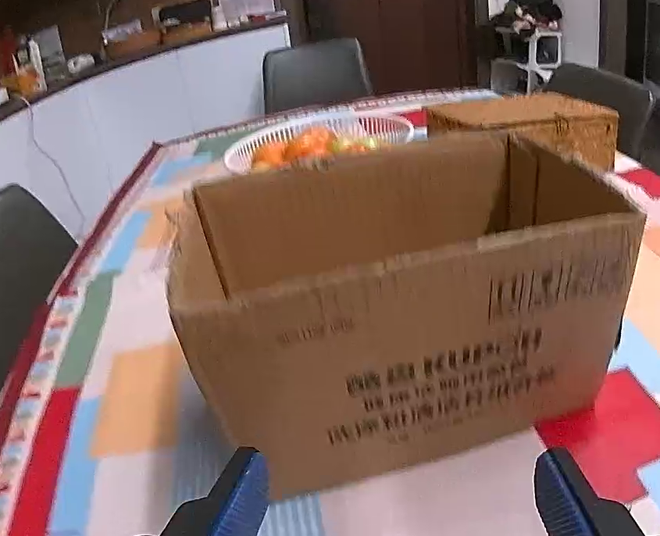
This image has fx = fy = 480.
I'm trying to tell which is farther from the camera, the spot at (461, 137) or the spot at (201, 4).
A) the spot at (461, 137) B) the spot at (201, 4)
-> B
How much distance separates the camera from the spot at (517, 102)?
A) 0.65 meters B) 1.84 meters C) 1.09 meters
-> A
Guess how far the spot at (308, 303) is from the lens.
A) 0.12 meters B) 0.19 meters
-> B
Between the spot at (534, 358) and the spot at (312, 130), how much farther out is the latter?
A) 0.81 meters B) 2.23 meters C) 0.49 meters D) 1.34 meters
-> C
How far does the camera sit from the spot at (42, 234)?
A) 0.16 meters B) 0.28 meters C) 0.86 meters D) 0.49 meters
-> C
